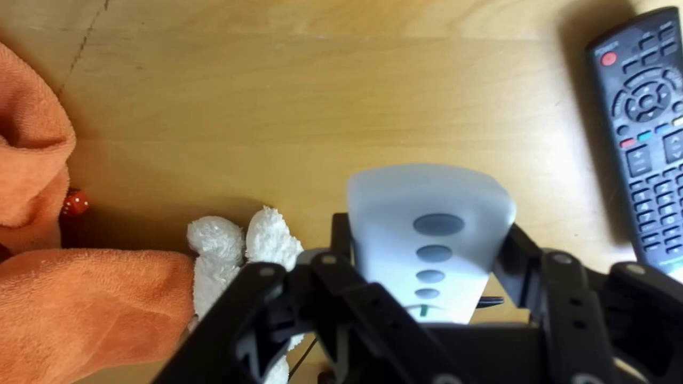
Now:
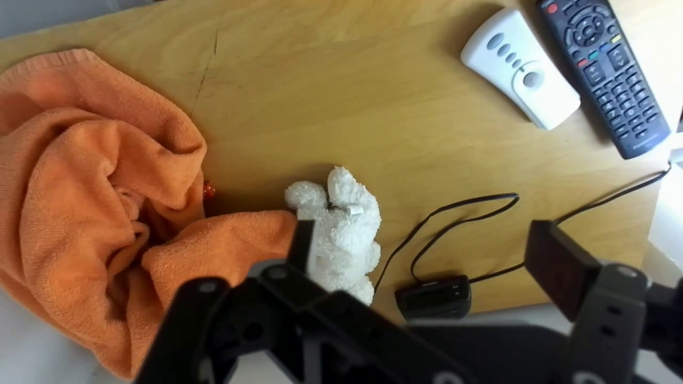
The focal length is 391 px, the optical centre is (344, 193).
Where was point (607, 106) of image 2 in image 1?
[642, 207]
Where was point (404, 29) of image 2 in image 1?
[395, 40]
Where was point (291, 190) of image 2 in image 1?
[195, 227]
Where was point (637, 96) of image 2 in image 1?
[681, 202]
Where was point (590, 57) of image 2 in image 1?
[639, 138]
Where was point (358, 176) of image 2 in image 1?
[293, 227]
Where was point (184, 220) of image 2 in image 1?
[21, 243]
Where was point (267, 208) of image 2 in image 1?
[159, 244]
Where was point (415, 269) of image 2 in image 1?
hidden
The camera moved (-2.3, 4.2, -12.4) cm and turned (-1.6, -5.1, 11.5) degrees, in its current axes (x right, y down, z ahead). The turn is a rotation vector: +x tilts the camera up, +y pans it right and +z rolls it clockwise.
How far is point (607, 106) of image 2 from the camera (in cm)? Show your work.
Match in image 1: (642, 207)
Lens distortion: small
Without the rotation = (642, 207) rotated by (1.6, 5.1, -11.5) degrees = (697, 129)
Parallax in x = 697 - 607 = 90 px
Pixels from centre = 697 - 344 = 353 px
Depth = (focal length * move right - pixels from centre * move ahead) / parallax = (391 * (-2.3) - 353 * (-12.4)) / 90 = (-899.3 - (-4377.2)) / 90 = 3477.9 / 90 = 38.6 cm
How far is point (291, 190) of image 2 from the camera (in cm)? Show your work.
Match in image 1: (195, 227)
Lens distortion: small
Without the rotation = (195, 227) rotated by (1.6, 5.1, -11.5) degrees = (242, 240)
Parallax in y = 240 - 190 = 50 px
Pixels from centre = 240 - 193 = 47 px
Depth = (focal length * move down - pixels from centre * move ahead) / parallax = (391 * 4.2 - 47 * (-12.4)) / 50 = (1642.2 - (-582.8)) / 50 = 2225 / 50 = 44.5 cm
